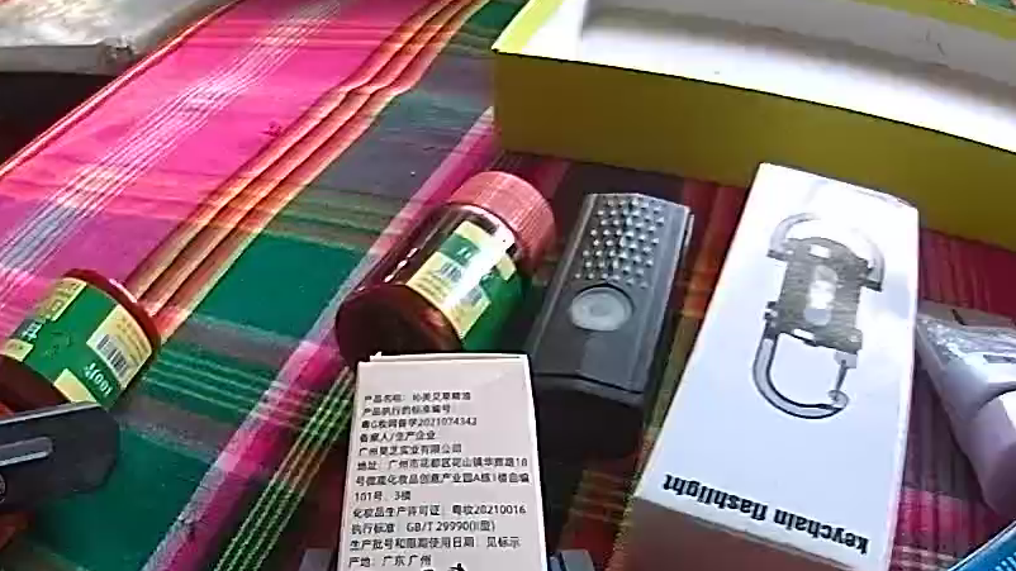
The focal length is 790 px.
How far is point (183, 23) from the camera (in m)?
0.405
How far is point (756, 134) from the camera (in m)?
0.205
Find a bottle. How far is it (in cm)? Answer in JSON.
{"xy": [457, 279], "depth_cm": 15.8}
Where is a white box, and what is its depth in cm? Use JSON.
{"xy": [760, 524], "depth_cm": 10.9}
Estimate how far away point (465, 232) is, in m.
0.167
